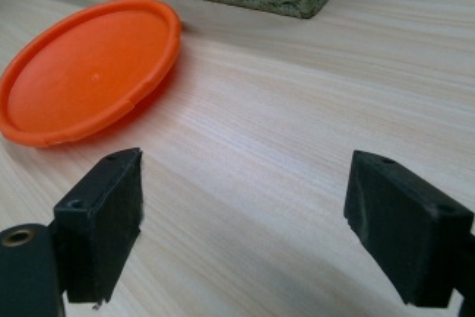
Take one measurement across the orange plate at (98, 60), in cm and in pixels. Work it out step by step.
Real size ≈ 14.5 cm
Opposite edges: (0, 129), (175, 12)
Size in pixels = √((175 - 0)² + (129 - 12)²) = 211 px
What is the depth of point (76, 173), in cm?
19.7
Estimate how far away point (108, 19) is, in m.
0.27
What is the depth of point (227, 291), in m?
0.13
